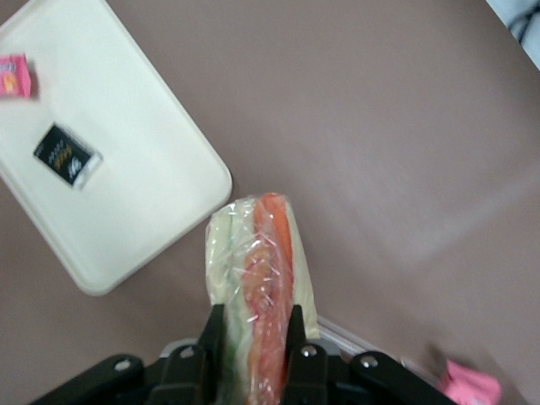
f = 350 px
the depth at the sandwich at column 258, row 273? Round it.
0.16 meters
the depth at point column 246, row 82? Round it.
0.46 meters
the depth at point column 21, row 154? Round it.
0.51 meters
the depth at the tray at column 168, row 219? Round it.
0.48 meters
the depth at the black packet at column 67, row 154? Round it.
0.47 meters
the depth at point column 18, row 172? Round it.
0.51 meters
